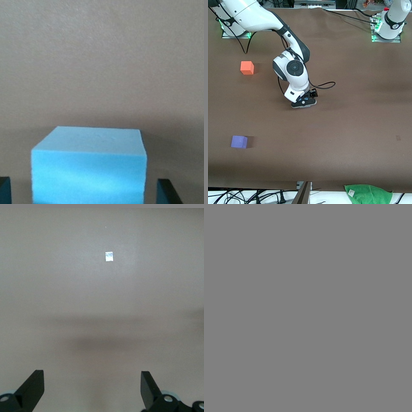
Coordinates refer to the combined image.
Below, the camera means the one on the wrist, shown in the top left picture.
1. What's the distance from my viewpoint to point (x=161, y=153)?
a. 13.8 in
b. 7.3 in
b
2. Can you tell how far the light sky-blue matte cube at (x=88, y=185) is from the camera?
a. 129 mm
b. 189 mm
a
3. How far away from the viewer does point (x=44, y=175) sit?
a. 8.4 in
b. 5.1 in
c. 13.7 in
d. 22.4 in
b
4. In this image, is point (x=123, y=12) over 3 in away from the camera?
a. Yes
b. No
a
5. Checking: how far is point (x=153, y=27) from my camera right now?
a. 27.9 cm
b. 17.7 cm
b
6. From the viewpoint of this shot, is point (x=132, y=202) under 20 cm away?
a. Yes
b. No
a
